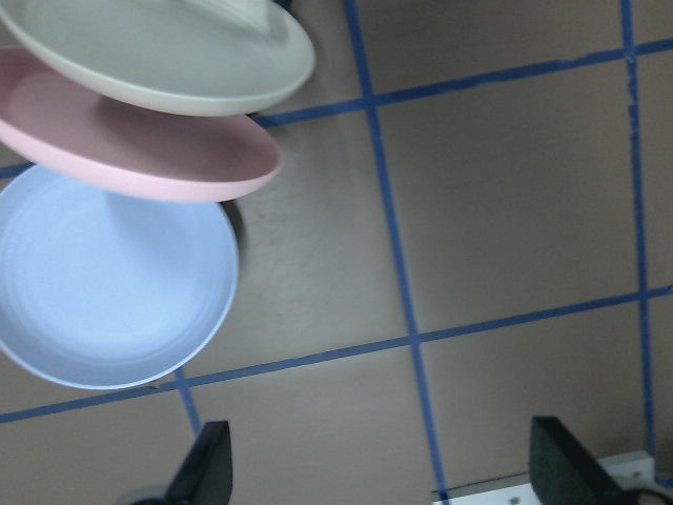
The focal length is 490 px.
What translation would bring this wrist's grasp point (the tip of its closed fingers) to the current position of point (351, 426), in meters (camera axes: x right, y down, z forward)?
(0.001, 0.126, 0.359)

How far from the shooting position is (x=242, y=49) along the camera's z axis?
374 mm

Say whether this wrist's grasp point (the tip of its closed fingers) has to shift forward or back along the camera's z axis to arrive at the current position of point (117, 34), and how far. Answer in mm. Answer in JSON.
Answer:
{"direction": "forward", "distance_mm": 153}

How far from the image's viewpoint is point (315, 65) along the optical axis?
42.6cm

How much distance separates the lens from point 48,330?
430 mm

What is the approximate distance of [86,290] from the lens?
438 mm

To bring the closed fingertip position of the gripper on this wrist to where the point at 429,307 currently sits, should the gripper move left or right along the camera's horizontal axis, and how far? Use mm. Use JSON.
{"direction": "right", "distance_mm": 78}

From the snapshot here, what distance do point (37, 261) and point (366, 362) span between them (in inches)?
12.54

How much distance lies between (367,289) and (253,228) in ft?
0.411

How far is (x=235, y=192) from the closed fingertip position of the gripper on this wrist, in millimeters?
195

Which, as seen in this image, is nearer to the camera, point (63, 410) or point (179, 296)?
point (179, 296)

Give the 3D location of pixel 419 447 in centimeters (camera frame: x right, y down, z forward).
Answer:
(8.7, 21.0, 53.1)

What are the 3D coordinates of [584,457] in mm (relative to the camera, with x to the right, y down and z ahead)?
(60, 50, 120)

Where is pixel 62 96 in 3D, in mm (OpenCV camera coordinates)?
(-172, -98, 302)

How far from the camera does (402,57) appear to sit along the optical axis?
42.7cm

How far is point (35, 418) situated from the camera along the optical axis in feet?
1.623

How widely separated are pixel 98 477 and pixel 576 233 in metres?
0.554

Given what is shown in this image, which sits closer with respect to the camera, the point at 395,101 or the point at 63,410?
the point at 395,101

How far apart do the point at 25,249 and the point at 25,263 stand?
0.040 ft

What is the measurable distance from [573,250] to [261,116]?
1.076 ft

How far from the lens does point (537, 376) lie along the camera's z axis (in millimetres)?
517

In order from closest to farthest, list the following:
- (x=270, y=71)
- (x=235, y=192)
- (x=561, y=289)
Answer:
(x=235, y=192) < (x=270, y=71) < (x=561, y=289)

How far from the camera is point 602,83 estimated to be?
0.443 m

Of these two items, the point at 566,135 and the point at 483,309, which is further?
the point at 483,309

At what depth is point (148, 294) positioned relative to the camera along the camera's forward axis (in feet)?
1.462

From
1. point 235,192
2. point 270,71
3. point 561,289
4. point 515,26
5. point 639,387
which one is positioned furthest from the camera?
point 639,387

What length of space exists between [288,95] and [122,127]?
0.106 m
